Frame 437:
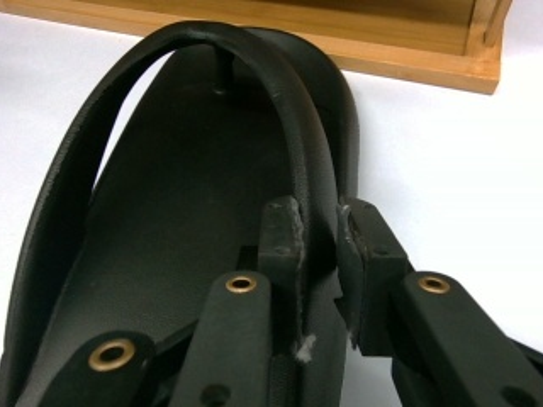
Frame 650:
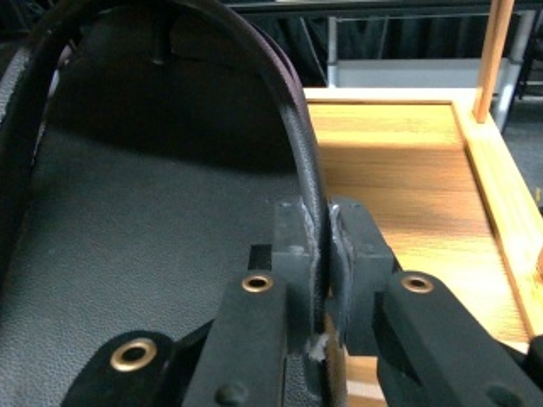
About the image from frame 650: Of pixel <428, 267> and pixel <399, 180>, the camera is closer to pixel <428, 267>.
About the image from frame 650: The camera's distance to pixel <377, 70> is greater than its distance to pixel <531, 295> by 1.515 m.
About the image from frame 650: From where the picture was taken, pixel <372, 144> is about 0.224 m away.
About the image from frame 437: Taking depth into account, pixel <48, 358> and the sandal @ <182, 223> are 0.067 m apart.
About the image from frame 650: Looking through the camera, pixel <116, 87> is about 0.188 m away.
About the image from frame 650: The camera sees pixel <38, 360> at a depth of 0.133 m.
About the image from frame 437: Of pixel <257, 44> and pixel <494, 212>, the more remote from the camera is pixel <494, 212>.
